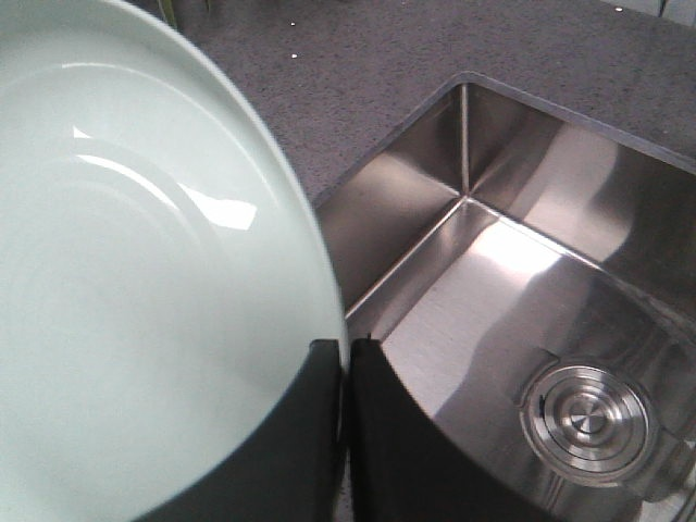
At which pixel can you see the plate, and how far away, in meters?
(129, 272), 0.164 meters

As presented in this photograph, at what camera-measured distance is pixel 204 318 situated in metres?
0.16

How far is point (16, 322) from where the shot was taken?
0.17 m

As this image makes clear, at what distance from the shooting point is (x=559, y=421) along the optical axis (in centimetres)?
54.1

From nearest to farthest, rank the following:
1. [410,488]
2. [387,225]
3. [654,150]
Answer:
[410,488], [654,150], [387,225]

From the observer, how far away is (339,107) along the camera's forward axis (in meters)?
0.61

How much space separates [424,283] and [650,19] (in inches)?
15.32

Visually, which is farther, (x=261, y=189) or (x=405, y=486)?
(x=261, y=189)

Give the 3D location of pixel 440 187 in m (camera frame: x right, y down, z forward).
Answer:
(0.116, -0.069, 0.682)

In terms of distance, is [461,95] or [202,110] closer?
[202,110]

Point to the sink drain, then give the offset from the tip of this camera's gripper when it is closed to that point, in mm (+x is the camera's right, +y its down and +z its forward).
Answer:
(587, 419), offset (235, 145, 416)

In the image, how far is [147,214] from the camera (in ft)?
0.53

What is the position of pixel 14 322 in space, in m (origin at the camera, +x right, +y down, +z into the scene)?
(-0.106, 0.026, 0.172)

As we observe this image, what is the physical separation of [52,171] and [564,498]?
0.51m

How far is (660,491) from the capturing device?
1.596 ft

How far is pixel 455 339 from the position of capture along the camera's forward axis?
2.008 ft

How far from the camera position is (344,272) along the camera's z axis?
614 millimetres

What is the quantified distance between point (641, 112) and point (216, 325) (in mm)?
503

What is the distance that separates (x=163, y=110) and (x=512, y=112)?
485mm
